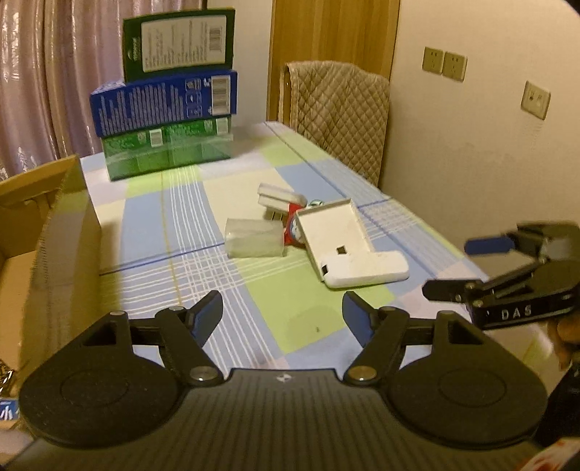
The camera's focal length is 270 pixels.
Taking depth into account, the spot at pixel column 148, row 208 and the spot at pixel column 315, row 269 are 28.2 centimetres apart.
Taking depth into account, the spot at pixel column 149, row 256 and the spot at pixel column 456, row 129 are 90.8 centimetres apart.
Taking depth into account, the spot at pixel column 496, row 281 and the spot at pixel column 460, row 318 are 9.1 centimetres apart.
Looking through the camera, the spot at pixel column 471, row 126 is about 66.1 centimetres away.
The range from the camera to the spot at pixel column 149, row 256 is 32.2 centimetres.
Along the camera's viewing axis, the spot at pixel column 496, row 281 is 13.4 centimetres out.
